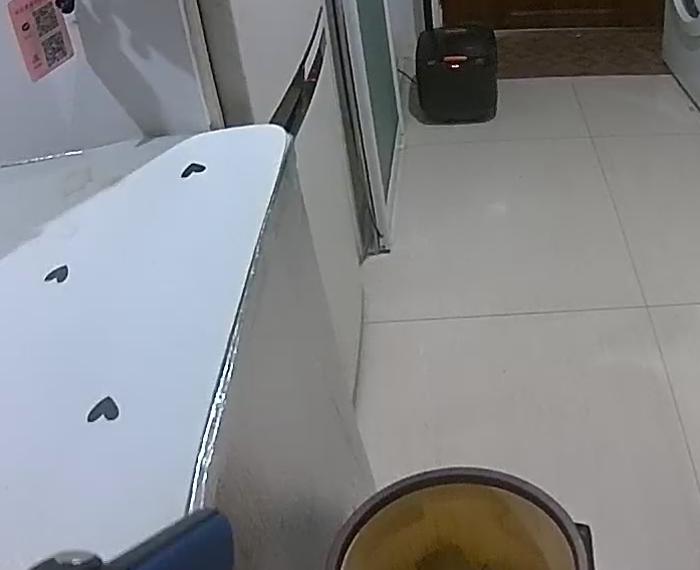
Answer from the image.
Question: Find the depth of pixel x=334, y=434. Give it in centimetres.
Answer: 88.7

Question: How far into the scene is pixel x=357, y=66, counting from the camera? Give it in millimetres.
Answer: 1585

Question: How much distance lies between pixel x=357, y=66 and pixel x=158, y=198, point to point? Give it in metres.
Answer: 0.919

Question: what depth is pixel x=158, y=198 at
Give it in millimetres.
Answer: 775

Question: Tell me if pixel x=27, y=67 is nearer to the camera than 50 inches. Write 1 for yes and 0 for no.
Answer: 1

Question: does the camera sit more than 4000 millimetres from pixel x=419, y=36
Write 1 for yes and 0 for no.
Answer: 0

